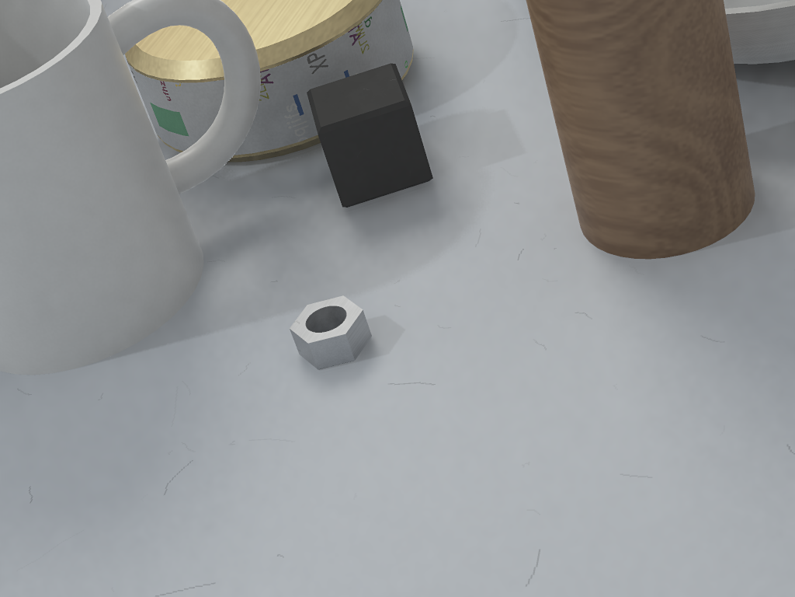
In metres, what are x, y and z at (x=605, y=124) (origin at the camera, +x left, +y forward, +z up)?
(-0.048, 0.373, 0.040)

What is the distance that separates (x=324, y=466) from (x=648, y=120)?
0.107 m

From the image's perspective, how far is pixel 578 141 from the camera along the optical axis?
38.2cm

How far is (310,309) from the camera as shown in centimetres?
39.9

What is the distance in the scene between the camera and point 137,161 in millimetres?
411

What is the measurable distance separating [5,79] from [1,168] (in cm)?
6.5

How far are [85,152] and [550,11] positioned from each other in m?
0.118

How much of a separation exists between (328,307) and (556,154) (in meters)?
0.085

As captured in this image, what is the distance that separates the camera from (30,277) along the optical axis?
1.325 feet

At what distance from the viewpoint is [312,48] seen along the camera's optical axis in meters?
0.463

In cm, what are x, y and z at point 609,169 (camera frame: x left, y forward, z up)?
(-4.9, 38.1, 3.0)

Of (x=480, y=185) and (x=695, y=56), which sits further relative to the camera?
(x=480, y=185)

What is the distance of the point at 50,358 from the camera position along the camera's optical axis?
419 mm

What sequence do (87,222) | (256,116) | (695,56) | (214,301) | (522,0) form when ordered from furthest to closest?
(522,0) > (256,116) > (214,301) > (87,222) > (695,56)

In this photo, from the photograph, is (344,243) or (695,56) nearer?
(695,56)

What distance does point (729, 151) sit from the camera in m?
0.383

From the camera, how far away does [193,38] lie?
480mm
